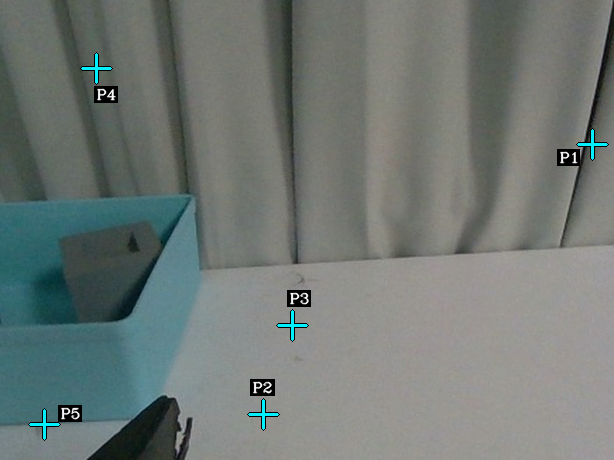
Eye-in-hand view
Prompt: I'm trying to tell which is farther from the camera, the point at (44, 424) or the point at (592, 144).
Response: the point at (592, 144)

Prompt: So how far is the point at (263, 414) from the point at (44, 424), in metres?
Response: 0.181m

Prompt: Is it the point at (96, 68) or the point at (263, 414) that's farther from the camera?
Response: the point at (96, 68)

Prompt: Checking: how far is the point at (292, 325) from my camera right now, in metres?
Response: 0.567m

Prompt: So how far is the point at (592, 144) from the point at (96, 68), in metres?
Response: 0.520m

